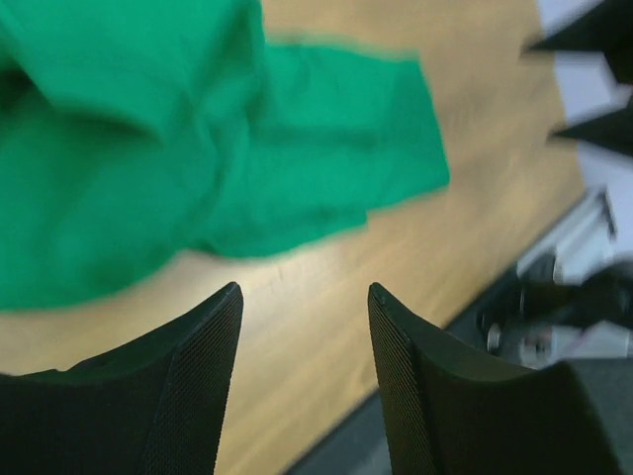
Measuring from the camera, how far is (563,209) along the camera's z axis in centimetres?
58.5

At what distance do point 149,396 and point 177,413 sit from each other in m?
0.016

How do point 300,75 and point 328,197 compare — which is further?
point 328,197

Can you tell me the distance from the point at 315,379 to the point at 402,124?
0.257 meters

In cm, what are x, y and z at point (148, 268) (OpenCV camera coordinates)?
(-9.8, 1.5, 22.1)

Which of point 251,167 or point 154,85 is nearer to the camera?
point 154,85

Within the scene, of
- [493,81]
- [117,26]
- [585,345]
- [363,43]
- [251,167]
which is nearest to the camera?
[117,26]

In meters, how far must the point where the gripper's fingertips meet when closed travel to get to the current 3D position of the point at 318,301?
0.178

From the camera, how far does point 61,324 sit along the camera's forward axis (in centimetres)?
22.3

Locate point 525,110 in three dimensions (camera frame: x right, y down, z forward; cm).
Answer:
(29.0, -18.5, 53.9)

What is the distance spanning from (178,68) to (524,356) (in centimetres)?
51.2

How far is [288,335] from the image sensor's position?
30.6 centimetres

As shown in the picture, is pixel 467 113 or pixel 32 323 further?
pixel 467 113

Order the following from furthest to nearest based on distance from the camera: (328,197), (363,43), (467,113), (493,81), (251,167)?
1. (493,81)
2. (467,113)
3. (363,43)
4. (328,197)
5. (251,167)

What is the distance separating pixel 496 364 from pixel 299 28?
335 millimetres

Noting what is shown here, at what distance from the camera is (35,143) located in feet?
0.641

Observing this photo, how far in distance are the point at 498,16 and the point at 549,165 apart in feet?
0.724

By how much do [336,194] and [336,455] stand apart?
0.222 m

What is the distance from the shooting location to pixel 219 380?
11.6 cm

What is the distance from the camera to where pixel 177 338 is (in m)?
0.090

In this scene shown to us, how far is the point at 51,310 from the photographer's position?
219mm

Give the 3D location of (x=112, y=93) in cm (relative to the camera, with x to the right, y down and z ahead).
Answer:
(-8.3, -6.0, 15.5)

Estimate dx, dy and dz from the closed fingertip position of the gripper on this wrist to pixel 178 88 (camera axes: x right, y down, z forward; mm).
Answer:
(-54, -85, 17)

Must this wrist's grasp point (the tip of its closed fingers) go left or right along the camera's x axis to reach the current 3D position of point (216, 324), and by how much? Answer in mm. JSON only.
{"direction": "left", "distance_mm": 24}

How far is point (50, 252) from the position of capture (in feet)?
0.672

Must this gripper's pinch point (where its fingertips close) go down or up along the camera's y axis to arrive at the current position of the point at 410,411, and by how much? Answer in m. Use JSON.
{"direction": "down", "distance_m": 0.017}

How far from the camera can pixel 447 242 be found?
42.3 cm
